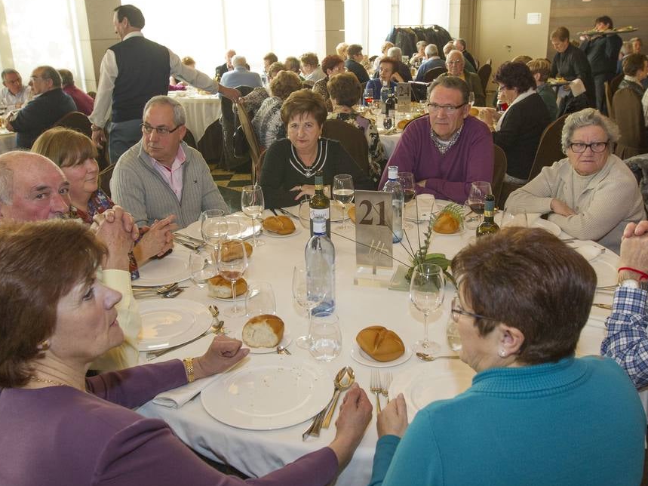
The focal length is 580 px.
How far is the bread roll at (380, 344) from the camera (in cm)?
160.4
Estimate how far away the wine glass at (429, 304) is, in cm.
163.0
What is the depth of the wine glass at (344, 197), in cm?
283.2
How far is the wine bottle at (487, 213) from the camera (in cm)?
238.3
